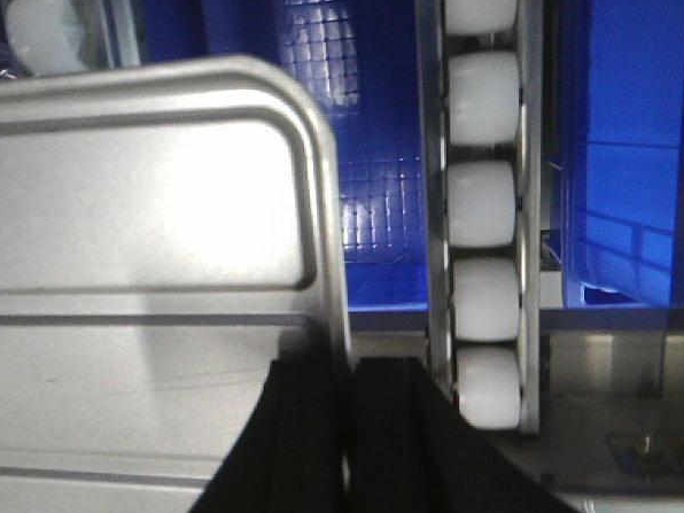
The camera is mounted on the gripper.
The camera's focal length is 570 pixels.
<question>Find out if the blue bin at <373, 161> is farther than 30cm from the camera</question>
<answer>Yes.</answer>
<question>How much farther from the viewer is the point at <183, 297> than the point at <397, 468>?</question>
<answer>Roughly 4.2cm.</answer>
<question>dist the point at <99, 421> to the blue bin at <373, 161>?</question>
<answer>Roughly 53.7cm.</answer>
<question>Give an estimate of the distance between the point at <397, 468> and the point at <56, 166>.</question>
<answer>Roughly 9.3cm.</answer>
